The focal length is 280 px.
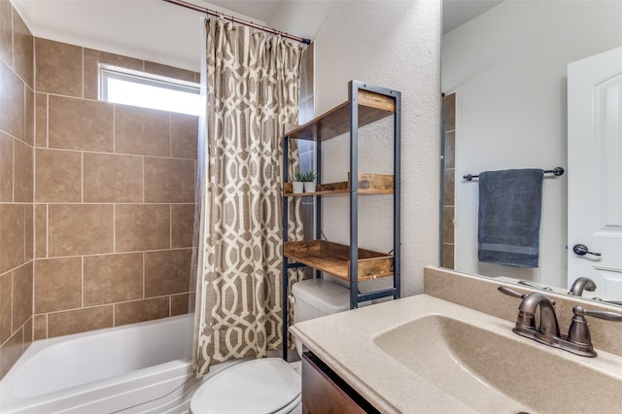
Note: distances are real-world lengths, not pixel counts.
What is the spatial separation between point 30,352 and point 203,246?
1.17m

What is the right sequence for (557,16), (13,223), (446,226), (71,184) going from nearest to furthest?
(557,16)
(446,226)
(13,223)
(71,184)

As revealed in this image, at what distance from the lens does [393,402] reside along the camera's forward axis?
0.50 meters

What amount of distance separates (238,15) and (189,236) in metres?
1.73

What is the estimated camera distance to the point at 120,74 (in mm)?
1937

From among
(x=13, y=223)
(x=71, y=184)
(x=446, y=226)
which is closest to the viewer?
(x=446, y=226)

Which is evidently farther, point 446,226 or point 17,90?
point 17,90

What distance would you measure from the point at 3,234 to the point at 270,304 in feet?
4.33

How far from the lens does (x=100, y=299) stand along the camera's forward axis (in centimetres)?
187

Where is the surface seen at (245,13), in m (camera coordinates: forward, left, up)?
(2.17, 0.50, 1.48)

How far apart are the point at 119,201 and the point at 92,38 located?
1.04 metres

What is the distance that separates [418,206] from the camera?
1.12m

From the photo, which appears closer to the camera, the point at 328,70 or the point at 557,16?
the point at 557,16

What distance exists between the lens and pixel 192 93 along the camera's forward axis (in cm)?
219

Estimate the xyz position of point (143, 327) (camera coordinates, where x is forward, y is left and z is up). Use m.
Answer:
(1.90, 1.12, -0.81)

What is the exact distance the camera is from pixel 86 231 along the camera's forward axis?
5.99 feet

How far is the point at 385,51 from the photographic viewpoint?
4.12 feet

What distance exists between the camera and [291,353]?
1733mm

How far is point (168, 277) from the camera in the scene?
2053 mm

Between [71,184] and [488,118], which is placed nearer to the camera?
[488,118]

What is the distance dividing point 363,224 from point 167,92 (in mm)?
1758

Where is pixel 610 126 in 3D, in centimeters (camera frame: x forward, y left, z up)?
(67, -70, 19)

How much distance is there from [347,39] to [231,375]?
1.74m
